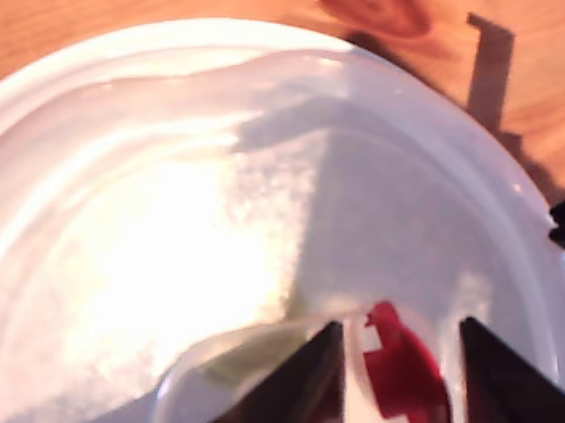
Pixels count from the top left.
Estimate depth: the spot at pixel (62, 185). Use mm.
196

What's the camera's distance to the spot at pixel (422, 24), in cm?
25.0

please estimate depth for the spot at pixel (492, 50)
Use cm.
25.7

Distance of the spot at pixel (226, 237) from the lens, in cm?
20.8

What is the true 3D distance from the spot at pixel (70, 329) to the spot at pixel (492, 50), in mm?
170

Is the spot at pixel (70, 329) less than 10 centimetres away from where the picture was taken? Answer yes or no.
no

